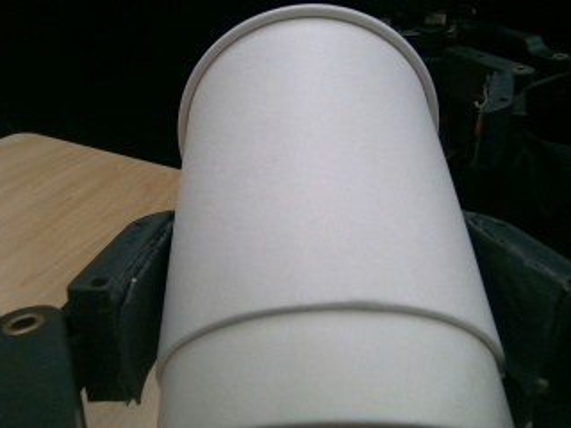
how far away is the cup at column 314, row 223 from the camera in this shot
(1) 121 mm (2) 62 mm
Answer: 2
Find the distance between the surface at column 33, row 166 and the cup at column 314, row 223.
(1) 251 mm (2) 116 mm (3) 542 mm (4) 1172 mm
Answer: 3
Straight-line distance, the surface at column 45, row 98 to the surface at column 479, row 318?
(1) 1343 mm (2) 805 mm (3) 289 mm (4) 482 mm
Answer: 1
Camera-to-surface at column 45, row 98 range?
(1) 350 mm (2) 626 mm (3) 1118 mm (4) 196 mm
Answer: 3
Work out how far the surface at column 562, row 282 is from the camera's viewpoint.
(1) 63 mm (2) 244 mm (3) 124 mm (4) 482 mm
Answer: 1
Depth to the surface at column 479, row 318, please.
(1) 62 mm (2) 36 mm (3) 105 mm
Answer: 1
